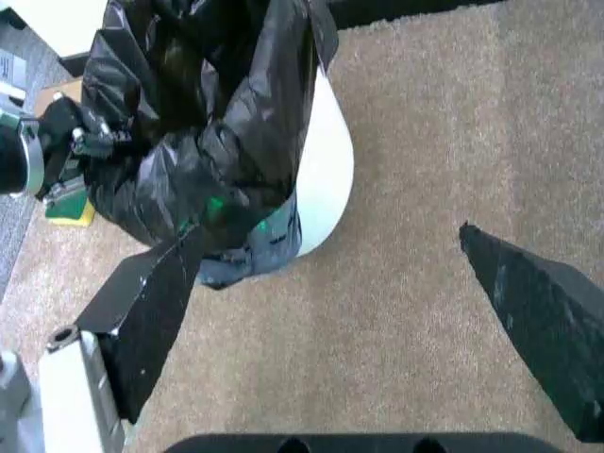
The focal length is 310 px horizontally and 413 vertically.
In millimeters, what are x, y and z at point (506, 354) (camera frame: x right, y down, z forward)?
(256, 117, 372)

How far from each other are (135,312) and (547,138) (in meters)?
0.543

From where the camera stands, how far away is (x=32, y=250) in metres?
0.682

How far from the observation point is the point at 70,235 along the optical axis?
2.168 feet

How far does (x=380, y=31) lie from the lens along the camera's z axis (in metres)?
0.565

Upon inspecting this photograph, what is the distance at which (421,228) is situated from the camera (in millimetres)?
446

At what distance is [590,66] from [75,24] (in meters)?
0.991

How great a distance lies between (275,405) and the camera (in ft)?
1.428

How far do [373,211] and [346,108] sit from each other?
159 millimetres

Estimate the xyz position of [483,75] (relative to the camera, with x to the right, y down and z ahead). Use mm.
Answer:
(295, -182, 483)

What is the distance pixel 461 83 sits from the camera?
1.609 ft

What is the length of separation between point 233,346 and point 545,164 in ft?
1.624

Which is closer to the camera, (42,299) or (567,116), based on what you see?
(567,116)

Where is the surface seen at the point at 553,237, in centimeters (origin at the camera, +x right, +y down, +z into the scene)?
(33.3, 0.9, 39.3)

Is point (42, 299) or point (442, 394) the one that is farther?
point (42, 299)

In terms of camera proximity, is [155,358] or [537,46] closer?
[155,358]

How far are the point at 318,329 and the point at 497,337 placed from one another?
232mm

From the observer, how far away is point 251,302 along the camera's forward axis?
49.3 centimetres

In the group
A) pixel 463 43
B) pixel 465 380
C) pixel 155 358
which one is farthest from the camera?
pixel 463 43

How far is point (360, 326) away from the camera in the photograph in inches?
17.04

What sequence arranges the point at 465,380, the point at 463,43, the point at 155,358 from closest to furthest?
the point at 155,358 < the point at 465,380 < the point at 463,43

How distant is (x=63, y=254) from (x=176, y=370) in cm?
36.7

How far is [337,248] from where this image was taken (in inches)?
18.75
